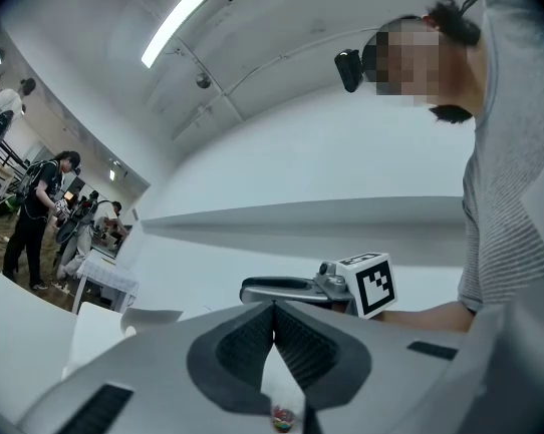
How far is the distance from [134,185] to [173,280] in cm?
555.6

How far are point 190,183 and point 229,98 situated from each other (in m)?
1.28

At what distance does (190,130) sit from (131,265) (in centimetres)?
236.3

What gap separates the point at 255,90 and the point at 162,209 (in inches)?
70.16

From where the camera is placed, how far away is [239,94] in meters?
1.61

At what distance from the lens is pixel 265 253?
67.9 centimetres

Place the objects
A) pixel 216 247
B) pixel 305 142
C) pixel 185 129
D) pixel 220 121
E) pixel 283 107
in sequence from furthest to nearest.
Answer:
1. pixel 185 129
2. pixel 220 121
3. pixel 283 107
4. pixel 216 247
5. pixel 305 142

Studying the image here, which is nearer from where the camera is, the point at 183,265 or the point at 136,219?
the point at 183,265

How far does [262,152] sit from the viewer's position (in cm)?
95.0

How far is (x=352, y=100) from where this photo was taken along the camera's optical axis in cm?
84.8

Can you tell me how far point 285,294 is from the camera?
16.6 centimetres

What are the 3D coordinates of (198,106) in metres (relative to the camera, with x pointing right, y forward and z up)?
(-1.167, 1.993, 1.785)

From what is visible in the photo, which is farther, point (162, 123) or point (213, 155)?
point (162, 123)

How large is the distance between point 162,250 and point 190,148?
7.129 feet

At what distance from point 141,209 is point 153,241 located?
1.03 m

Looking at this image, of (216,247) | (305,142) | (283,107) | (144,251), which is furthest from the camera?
(144,251)

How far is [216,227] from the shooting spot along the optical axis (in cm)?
99.1

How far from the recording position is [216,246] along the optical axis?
88.5 cm

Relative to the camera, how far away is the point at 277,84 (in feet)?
4.71

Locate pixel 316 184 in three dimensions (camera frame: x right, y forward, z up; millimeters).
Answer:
(165, 545, 120)

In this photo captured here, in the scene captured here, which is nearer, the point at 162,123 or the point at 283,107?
the point at 283,107

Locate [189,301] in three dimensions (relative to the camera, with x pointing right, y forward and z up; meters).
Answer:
(-0.487, 0.748, -0.493)

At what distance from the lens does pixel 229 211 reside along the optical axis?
768 mm
